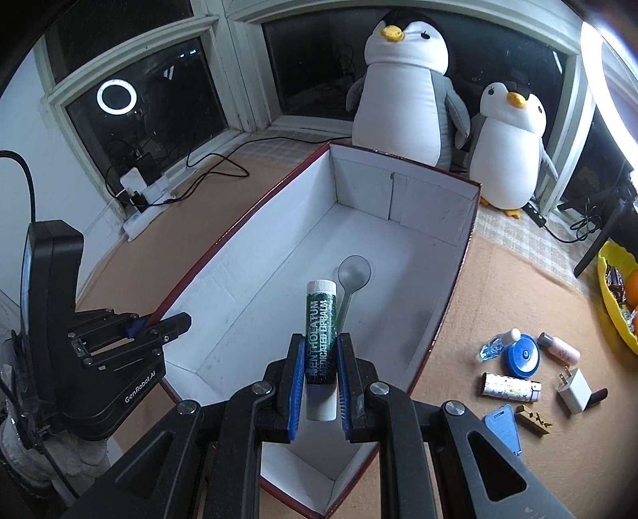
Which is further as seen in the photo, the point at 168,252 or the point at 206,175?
the point at 206,175

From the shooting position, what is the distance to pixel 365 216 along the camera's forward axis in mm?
331

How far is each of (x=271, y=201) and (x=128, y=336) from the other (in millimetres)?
182

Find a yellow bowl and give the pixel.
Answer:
(613, 295)

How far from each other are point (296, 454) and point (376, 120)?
437mm

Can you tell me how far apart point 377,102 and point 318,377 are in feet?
1.222

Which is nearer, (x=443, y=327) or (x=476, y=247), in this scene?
(x=443, y=327)

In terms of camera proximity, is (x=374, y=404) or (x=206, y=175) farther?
(x=206, y=175)

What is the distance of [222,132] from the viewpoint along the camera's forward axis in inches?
21.89

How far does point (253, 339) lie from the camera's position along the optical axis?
253mm

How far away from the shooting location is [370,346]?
23.4 centimetres

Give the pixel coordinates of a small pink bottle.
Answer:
(558, 346)

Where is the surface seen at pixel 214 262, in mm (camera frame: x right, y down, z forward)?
(-93, -13, 203)

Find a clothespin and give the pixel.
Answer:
[531, 420]

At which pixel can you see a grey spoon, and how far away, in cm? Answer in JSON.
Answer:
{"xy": [354, 272], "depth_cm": 26.8}

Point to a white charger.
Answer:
(574, 393)

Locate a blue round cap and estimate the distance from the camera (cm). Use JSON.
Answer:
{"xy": [524, 357], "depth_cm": 18.4}

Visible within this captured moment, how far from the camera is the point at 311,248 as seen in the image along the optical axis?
1.018 feet

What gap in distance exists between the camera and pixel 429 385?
0.204m

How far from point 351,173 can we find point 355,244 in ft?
0.303

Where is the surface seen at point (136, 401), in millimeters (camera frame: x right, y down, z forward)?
(-106, 71, 98)

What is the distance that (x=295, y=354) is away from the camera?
9.9 cm

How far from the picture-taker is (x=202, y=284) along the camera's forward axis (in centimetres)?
20.0
